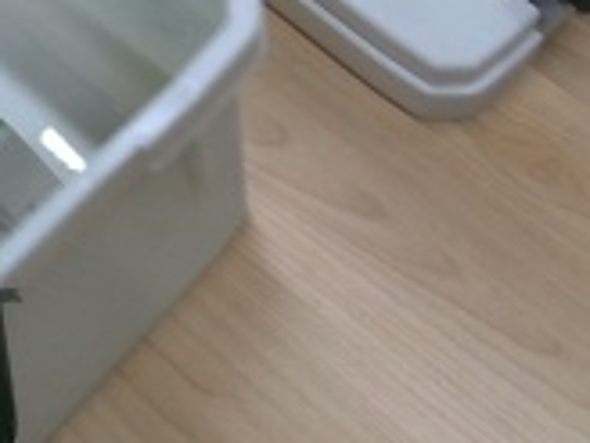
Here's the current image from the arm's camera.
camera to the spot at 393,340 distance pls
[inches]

11.2 inches.

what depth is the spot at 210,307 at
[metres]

0.290 metres.

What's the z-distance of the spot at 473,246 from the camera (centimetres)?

29.7 centimetres.

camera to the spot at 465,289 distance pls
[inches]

11.4 inches.

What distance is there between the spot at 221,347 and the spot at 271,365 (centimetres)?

2.0 centimetres.

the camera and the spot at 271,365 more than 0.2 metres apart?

Yes.

